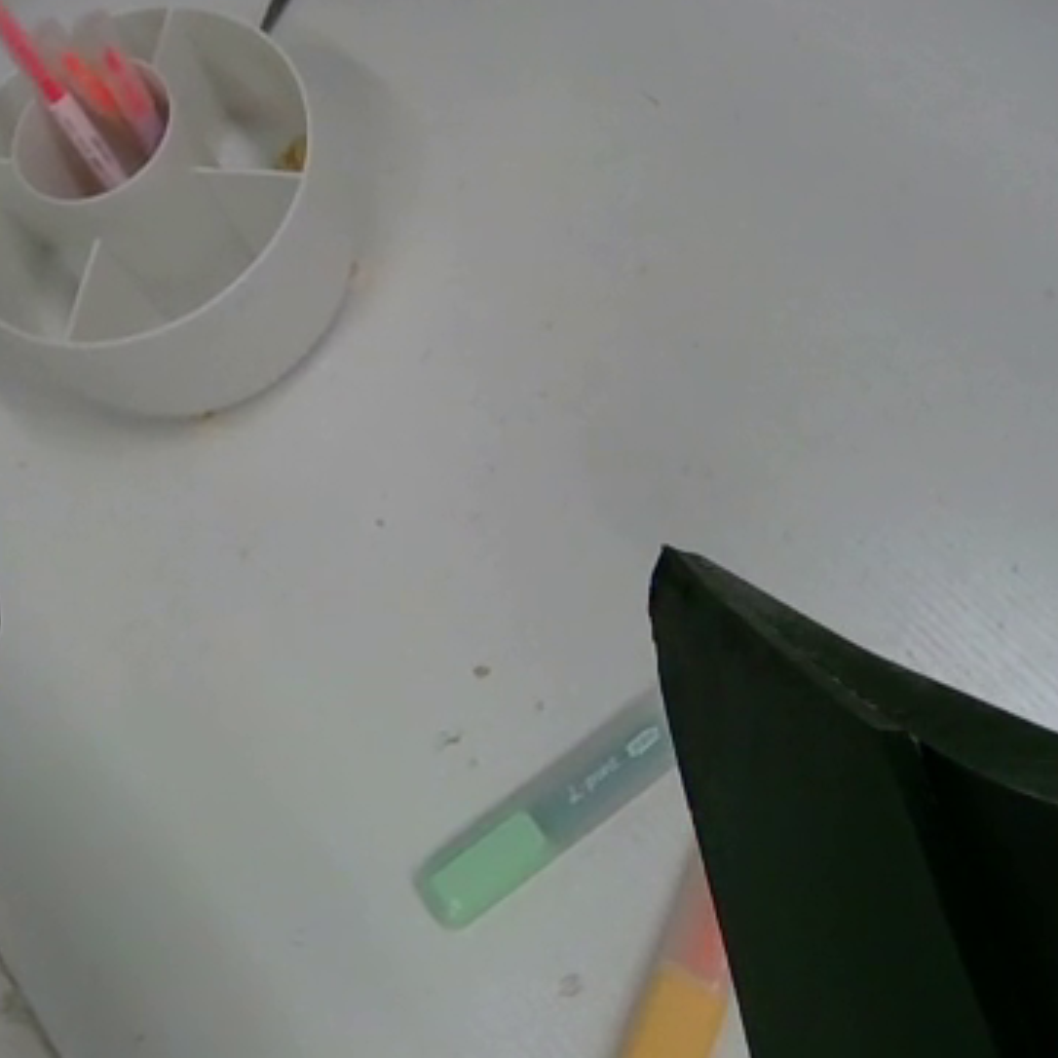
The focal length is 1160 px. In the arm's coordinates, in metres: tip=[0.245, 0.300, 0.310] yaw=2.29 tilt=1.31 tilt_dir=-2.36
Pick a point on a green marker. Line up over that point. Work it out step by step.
Green marker: pixel (623, 755)
Going straight down, the gripper lands at: (532, 819)
Offset right in the image ≈ 0.032 m
Offset up in the image ≈ 0.020 m
Image right, in the arm's axes = (cos(yaw), sin(yaw)) = (cos(2.29), sin(2.29)) = (-0.659, 0.752)
Image up, in the arm's axes = (-sin(yaw), cos(yaw)) = (-0.752, -0.659)
Move = offset right × image right + offset up × image up = 0.032 × (-0.659, 0.752) + 0.020 × (-0.752, -0.659) = (-0.036, 0.011) m
Target = tip + move = (0.245, 0.300) + (-0.036, 0.011) = (0.209, 0.311) m
Distance to move = √((-0.036)² + 0.011²) = 0.038 m
Lined up before the move (within 0.02 m)? 0.038 ≥ 0.02, so no
